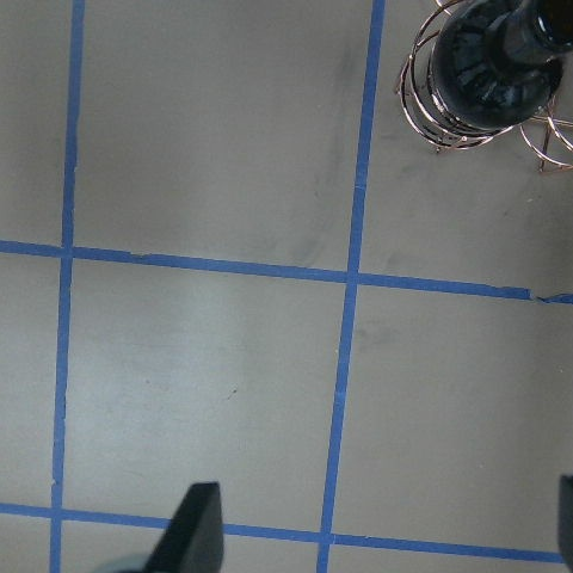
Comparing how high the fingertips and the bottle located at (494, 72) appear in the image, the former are lower.
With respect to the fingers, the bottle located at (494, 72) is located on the right.
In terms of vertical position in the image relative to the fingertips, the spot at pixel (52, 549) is further down.
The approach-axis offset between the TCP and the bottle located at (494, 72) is 13.3 cm.
